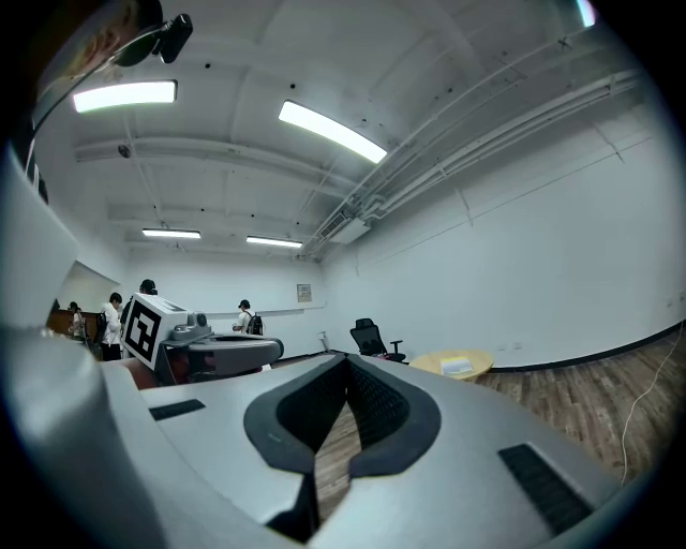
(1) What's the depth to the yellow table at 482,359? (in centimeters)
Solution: 81 cm.
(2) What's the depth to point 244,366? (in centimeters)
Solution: 15 cm.
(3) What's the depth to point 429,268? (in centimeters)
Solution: 250 cm.
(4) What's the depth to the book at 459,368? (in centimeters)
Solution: 80 cm.
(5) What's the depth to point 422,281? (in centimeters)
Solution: 259 cm.
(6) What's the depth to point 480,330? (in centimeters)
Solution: 179 cm.
